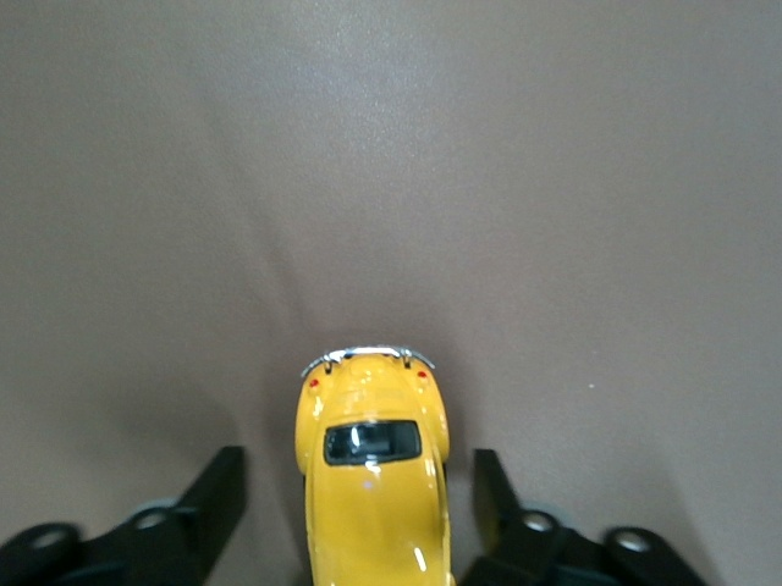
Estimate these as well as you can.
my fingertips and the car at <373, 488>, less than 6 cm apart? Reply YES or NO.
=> YES.
